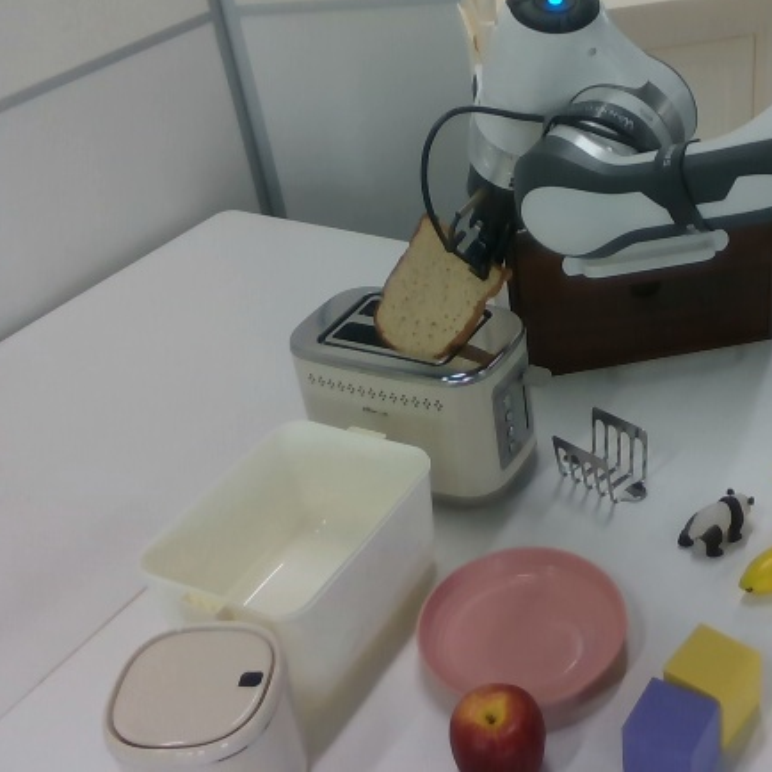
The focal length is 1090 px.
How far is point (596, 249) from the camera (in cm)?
82.0
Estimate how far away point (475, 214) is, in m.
1.008
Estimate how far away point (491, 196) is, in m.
0.976
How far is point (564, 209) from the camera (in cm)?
79.3
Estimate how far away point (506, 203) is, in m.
0.977
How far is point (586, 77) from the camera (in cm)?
83.9
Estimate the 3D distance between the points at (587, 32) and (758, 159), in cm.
18.5
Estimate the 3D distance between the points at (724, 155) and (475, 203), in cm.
32.9
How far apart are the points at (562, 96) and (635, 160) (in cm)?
11.9
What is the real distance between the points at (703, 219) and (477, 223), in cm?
30.9
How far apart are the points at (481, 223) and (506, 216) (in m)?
0.033
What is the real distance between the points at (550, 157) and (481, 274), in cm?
32.8
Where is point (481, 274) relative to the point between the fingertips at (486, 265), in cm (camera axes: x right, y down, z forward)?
-0.5, 1.1, -2.1
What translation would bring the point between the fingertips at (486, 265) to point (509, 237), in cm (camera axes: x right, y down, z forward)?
2.5, -2.5, -4.1
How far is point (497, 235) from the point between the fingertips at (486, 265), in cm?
9.0
